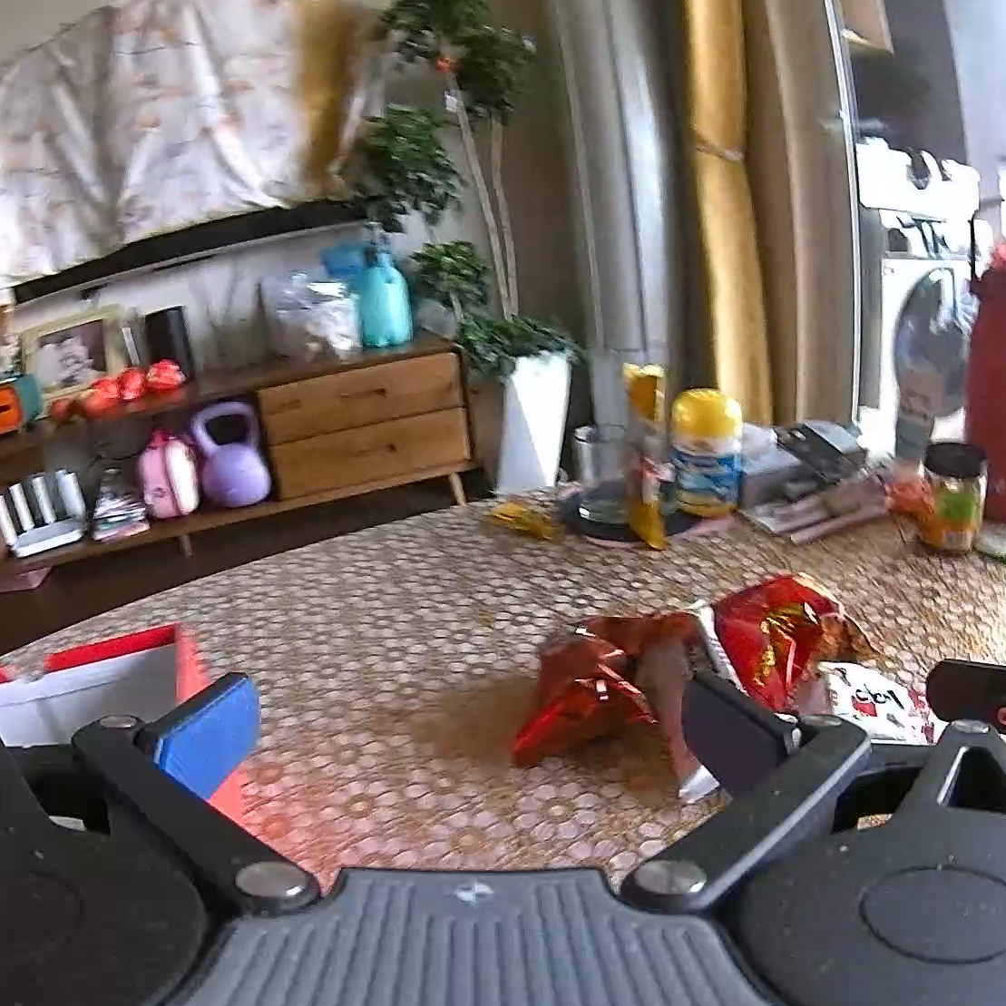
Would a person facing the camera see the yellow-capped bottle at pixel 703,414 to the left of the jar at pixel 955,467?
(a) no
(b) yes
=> a
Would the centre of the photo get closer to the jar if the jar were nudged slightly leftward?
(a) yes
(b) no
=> a
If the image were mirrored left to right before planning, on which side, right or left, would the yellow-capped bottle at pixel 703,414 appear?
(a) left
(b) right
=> a
